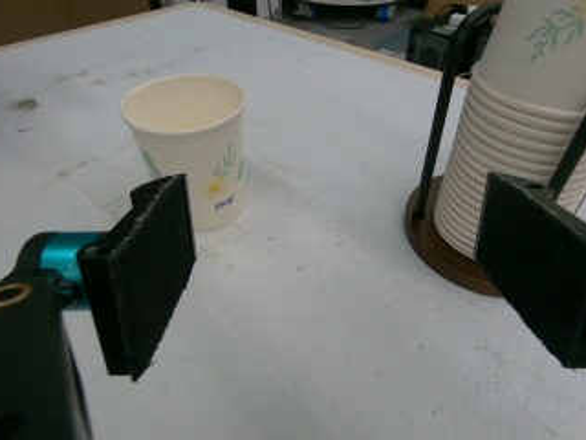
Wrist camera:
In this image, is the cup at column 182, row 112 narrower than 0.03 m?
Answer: no
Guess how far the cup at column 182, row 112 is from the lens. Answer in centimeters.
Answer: 26.0 cm
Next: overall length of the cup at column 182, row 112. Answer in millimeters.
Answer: 98 mm
